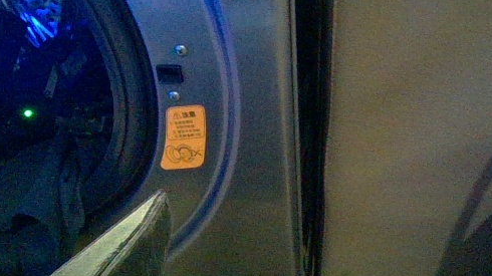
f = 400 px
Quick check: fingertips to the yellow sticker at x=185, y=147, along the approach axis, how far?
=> 7.4 in.
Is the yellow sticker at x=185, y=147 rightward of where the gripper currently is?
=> No.
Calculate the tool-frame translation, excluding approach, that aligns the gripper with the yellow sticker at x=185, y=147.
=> 3.8 in to the left, then 4.7 in down.
